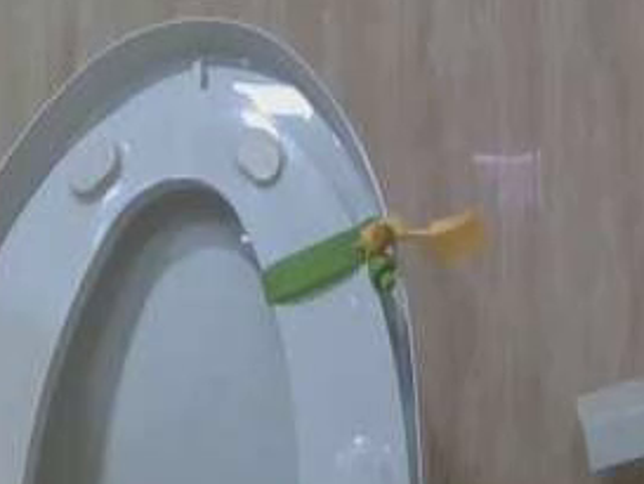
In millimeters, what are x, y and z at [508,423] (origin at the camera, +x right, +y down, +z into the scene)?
(211, 155, 845)

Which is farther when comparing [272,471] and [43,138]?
[43,138]

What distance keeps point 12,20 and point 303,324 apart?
0.558 meters

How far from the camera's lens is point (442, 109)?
86.4 cm

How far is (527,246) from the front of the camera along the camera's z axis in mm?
844

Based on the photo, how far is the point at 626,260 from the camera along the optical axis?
81.6 centimetres

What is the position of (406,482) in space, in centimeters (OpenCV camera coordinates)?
(5.8, 12.3, 51.4)

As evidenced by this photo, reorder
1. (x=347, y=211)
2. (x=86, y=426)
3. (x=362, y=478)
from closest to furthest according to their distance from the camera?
(x=362, y=478), (x=347, y=211), (x=86, y=426)

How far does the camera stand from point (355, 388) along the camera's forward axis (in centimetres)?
54.2

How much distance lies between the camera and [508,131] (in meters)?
0.848

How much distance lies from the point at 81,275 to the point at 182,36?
0.168 m

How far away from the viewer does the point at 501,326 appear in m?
0.850

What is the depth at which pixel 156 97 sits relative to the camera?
664mm

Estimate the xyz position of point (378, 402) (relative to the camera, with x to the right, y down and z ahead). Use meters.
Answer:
(0.040, 0.084, 0.535)

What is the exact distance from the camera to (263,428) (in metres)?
0.606

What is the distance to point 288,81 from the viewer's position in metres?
0.641

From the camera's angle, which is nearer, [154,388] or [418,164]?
[154,388]

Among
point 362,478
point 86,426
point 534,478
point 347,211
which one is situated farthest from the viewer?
point 534,478

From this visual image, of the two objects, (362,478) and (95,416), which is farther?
(95,416)

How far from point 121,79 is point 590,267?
0.500 meters

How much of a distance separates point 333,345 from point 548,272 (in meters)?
0.376

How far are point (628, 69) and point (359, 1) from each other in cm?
30.7

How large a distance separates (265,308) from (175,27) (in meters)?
0.193
